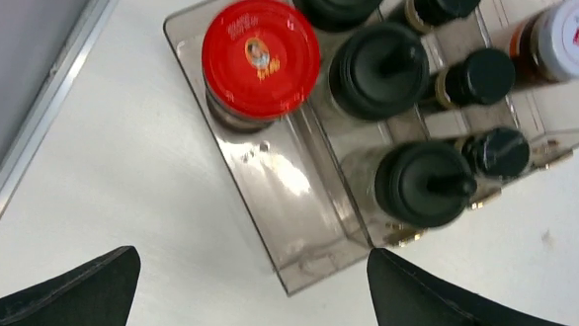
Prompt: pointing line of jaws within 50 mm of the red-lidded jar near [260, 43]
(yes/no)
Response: Yes.

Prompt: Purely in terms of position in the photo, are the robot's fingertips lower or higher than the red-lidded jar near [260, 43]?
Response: Lower.

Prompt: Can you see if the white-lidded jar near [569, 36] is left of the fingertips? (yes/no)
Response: No.

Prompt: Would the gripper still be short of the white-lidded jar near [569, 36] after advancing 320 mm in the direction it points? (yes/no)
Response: No.

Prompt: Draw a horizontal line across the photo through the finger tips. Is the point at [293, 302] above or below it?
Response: Below.

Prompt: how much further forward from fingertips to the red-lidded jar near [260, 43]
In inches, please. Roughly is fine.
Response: Approximately 5 in.

